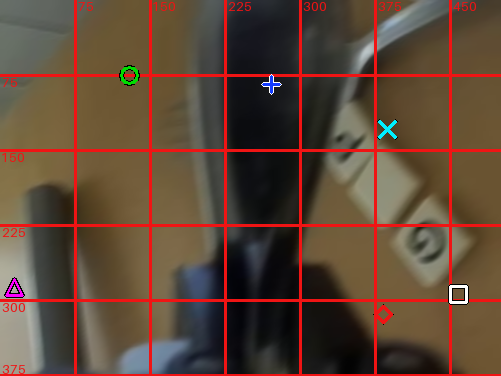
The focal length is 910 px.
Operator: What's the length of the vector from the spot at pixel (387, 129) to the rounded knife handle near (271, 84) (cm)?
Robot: Just about 13.7 cm.
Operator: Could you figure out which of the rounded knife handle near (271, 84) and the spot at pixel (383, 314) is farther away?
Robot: It would be the spot at pixel (383, 314).
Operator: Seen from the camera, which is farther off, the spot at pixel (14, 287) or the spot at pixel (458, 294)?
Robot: the spot at pixel (14, 287)
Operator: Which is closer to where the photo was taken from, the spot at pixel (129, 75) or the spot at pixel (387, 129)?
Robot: The nearer one is the spot at pixel (387, 129).
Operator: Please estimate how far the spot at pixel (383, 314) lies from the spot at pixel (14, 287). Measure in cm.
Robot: 26.3 cm or so.
